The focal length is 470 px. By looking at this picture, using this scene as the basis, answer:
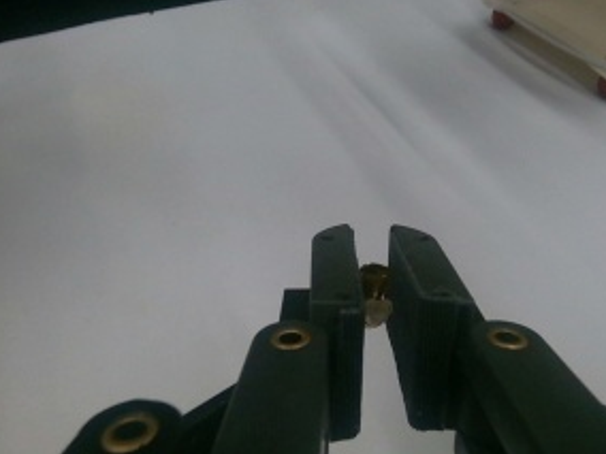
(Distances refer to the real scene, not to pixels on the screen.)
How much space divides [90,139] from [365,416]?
0.198 meters

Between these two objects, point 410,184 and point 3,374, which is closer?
point 3,374

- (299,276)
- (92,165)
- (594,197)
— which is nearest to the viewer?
(299,276)

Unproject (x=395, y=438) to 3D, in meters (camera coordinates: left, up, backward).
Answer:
(-0.030, -0.068, -0.147)

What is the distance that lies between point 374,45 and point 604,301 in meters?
0.212

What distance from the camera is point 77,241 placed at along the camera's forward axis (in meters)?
0.204

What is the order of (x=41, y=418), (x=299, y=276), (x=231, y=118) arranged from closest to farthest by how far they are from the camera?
(x=41, y=418), (x=299, y=276), (x=231, y=118)

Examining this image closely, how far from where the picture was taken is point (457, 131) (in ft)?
0.812

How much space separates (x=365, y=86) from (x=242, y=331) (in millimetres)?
172

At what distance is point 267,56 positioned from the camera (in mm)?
300

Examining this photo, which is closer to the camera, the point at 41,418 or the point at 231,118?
the point at 41,418

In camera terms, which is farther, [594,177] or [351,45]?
[351,45]

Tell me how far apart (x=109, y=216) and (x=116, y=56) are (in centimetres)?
14.2

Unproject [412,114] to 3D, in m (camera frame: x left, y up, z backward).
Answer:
(-0.062, 0.063, -0.259)

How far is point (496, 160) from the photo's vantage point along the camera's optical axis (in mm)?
232

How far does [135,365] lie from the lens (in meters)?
0.166

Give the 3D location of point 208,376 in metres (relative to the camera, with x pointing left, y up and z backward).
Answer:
(0.033, -0.052, -0.163)

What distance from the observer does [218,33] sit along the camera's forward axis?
32.0 centimetres

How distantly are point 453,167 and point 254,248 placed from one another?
107 mm

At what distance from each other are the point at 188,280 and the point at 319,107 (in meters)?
0.129

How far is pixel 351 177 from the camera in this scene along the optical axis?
0.741 feet

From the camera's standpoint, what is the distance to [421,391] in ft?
0.255

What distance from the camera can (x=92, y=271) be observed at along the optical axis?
19.3 cm
